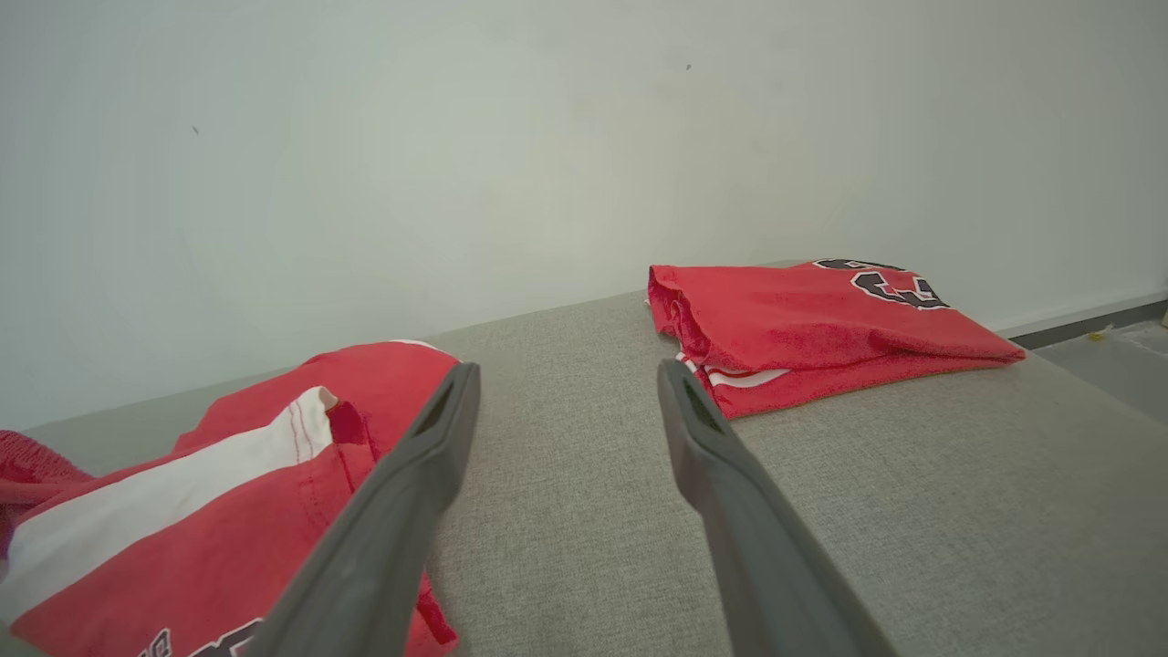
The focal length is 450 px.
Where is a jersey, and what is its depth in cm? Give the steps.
Position in the image: (812, 311)
Endpoints: (680, 343), (990, 331)
Size in pixels = sqrt((990 - 680)^2 + (343 - 331)^2) = 310 px
Real size ≈ 20.5 cm
Distance = focal length * real size / size in pixels = 450 * 20.5 / 310 = 29.8 cm
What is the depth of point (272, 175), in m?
0.52
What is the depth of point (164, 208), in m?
0.52
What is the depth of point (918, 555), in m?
0.18
